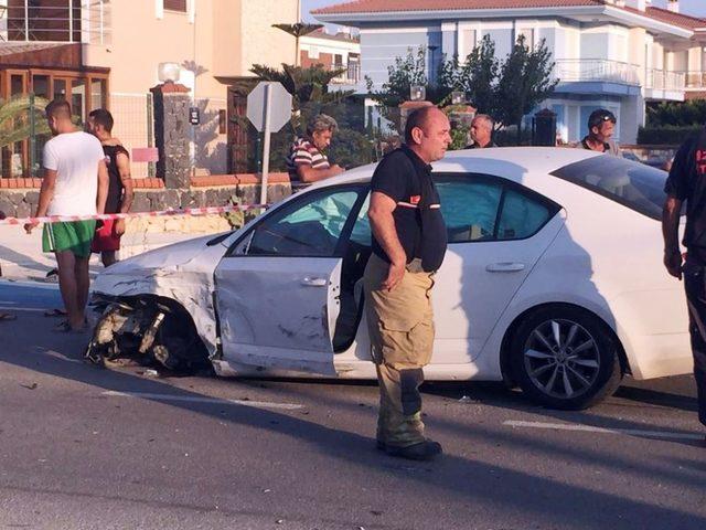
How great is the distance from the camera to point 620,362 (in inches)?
285

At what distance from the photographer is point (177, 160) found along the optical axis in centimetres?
2144

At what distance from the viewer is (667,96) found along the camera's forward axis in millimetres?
59438

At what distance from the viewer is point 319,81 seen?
31.2m

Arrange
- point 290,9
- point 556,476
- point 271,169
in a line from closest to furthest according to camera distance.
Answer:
1. point 556,476
2. point 271,169
3. point 290,9

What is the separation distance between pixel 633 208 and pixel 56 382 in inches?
155

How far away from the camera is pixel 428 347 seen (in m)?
6.45

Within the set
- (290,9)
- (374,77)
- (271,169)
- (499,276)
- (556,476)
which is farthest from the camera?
(374,77)

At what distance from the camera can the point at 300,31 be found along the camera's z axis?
109ft

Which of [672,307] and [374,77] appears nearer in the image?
[672,307]

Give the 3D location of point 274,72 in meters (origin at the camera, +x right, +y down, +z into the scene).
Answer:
(-1.91, -4.67, 31.08)

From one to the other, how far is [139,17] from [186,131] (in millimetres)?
9509

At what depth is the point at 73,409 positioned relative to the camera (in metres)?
7.77

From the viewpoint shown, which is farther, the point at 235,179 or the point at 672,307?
the point at 235,179

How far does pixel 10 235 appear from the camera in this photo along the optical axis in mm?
18469

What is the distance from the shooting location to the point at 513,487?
19.9ft

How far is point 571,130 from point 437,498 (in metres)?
48.2

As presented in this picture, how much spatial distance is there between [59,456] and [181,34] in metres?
25.9

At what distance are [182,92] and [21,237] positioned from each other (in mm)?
4417

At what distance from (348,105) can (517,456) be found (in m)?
27.0

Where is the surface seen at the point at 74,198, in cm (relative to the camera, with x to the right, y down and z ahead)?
(-223, -54, 1027)

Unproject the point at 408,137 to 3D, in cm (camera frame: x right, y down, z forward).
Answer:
(28, -64, 639)

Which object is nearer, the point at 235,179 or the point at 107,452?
the point at 107,452
